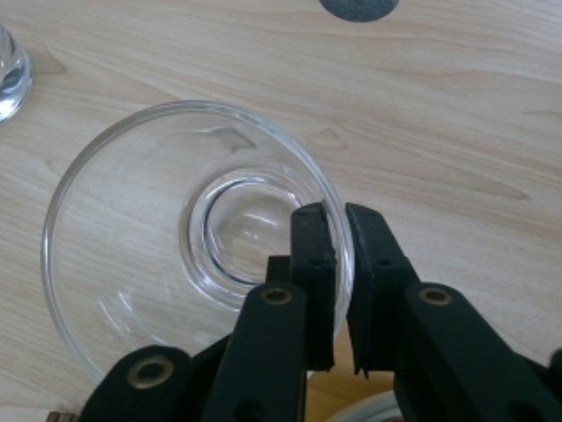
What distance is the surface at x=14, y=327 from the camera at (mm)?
173mm.
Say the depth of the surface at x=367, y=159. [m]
The depth is 0.188m.
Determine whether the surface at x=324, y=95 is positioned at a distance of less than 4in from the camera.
No
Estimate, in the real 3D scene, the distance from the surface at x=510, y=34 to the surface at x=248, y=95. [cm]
Roughly 15.0cm in a straight line.
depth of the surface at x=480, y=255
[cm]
17.3cm, roughly.
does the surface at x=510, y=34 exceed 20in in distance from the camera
No
